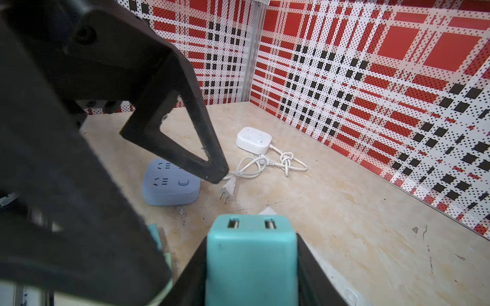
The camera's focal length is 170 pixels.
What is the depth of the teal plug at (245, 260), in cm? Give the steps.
Actual size ≈ 3.9 cm
Edge pixels: (206, 260), (297, 260)
Size in the image = 297 - 206 = 91 px
Depth = focal length × actual size / size in the image = 170 × 3.9 / 91 = 7.3 cm
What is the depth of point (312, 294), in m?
0.065
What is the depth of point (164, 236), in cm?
26.4
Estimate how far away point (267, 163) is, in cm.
44.7
